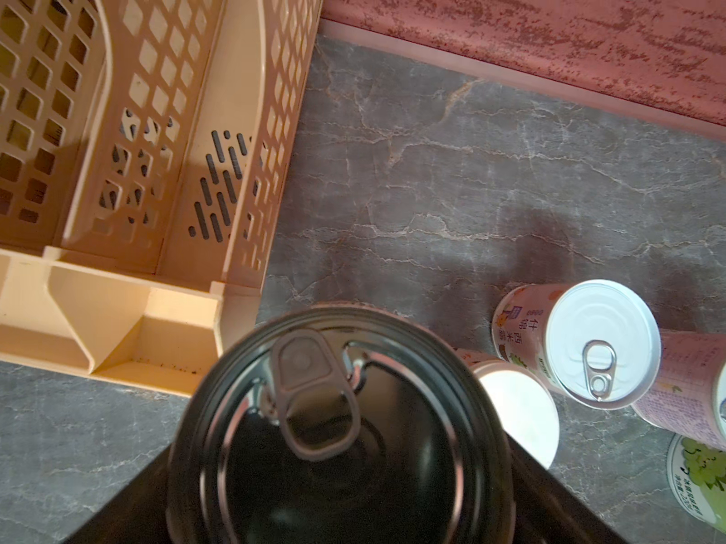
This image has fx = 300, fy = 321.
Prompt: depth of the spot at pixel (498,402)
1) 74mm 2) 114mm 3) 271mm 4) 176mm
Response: 4

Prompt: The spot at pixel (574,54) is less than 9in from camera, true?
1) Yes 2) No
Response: 2

